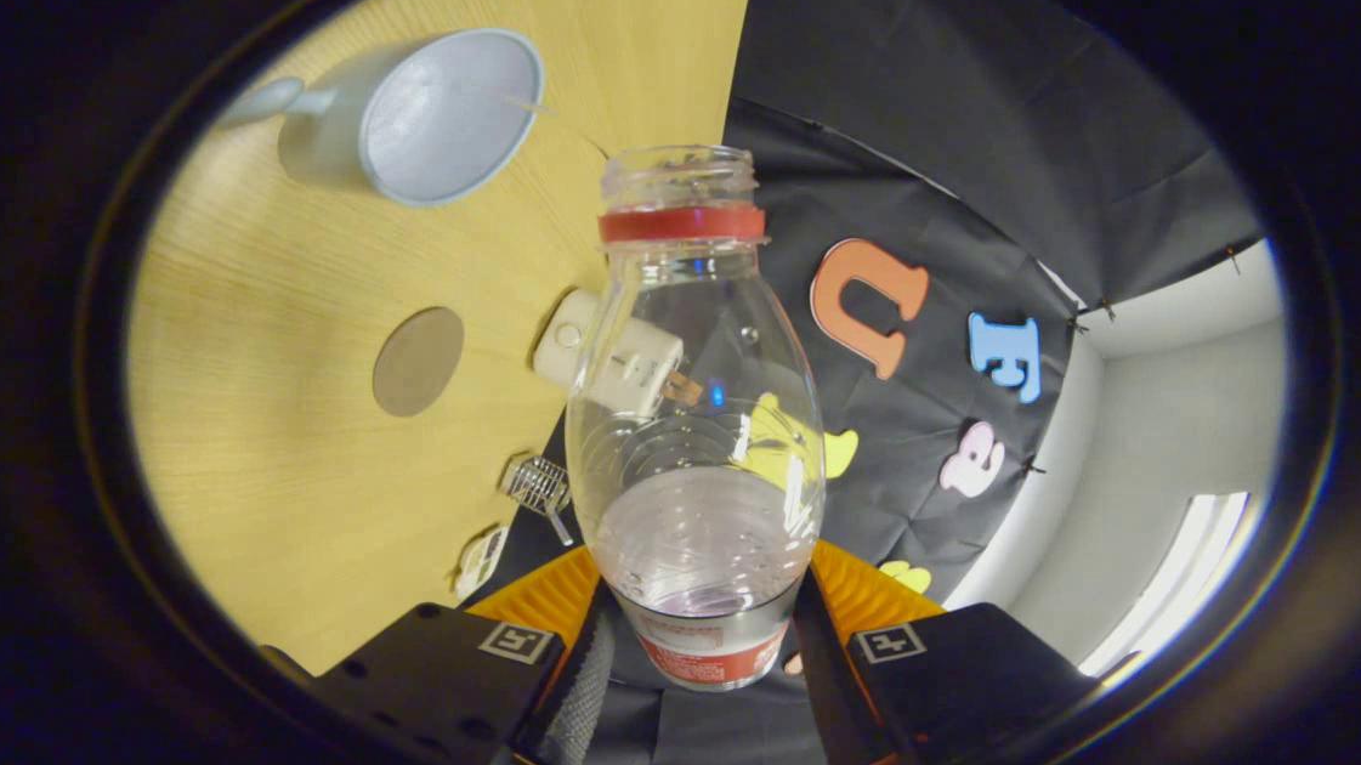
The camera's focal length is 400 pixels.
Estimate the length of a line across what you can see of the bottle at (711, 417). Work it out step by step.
Physical size ≈ 5.9 cm
Edge pixels: (565, 422), (819, 414)
Apparent size = sqrt((819 - 565)^2 + (422 - 414)^2) = 254 px
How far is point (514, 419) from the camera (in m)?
0.555
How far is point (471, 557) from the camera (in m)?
0.531
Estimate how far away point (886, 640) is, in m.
0.065
